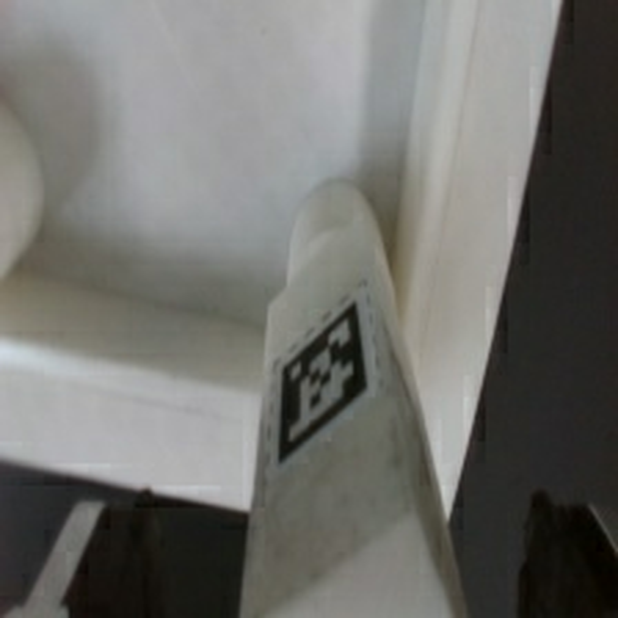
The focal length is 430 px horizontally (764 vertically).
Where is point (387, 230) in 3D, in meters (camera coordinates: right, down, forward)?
(0.026, -0.014, 0.151)

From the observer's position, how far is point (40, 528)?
7.19 inches

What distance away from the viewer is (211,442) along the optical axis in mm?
143

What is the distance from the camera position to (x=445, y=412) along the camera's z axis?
140 millimetres

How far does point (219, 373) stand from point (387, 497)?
0.279ft

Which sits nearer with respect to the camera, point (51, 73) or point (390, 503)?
point (390, 503)

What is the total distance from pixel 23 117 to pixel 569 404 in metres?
0.205

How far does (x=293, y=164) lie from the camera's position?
0.477 feet

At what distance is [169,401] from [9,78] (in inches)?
2.98

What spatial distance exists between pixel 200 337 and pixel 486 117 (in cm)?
9.8

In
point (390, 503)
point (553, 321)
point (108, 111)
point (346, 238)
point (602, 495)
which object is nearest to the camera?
point (390, 503)

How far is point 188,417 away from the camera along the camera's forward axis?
0.141 metres

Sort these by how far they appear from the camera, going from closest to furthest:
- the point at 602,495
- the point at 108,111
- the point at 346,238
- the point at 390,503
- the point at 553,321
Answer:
the point at 390,503 → the point at 346,238 → the point at 108,111 → the point at 553,321 → the point at 602,495

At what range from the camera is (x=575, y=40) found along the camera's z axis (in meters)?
0.139

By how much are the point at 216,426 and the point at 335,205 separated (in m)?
0.055

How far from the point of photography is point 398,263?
0.465 ft

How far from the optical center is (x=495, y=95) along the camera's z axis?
0.115 metres

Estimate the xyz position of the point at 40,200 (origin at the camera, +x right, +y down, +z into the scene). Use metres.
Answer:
(-0.090, -0.019, 0.144)

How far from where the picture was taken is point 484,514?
0.186 m

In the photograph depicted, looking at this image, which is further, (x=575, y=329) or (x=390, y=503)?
(x=575, y=329)

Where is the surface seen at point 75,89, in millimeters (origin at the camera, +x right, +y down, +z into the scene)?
(-75, -38, 138)

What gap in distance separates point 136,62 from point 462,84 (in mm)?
97

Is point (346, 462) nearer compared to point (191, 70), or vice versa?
point (346, 462)
